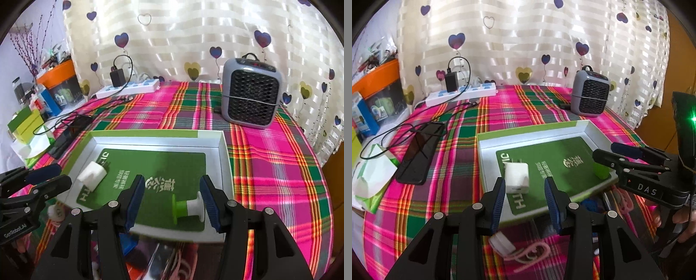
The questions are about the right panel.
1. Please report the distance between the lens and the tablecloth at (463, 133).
Estimated at 257 millimetres.
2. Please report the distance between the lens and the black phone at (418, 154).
Estimated at 196 millimetres.
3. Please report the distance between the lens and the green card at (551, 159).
Estimated at 223 millimetres.
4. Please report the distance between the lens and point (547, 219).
Estimated at 130 millimetres.
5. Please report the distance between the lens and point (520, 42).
Estimated at 376 millimetres.
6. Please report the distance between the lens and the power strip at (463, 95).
Estimated at 374 millimetres.
